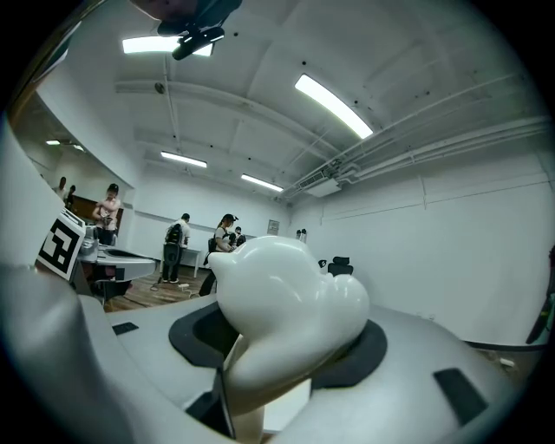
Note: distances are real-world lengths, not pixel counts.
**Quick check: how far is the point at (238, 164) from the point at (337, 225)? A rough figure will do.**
3.4 m.

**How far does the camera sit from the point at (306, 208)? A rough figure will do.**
4.7 m.

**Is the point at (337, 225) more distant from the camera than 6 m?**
No.

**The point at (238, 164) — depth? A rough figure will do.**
3.6 m.

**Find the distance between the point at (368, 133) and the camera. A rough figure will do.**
1.4 m.

